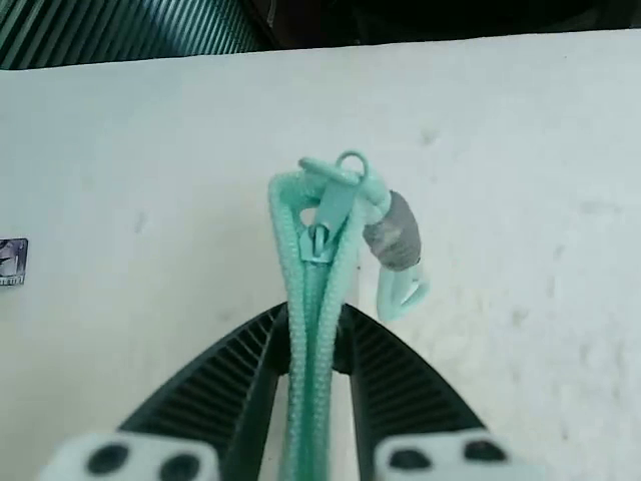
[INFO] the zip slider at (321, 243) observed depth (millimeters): 139
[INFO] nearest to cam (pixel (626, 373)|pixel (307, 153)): pixel (626, 373)
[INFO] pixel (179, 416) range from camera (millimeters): 89
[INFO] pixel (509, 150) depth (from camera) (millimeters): 369
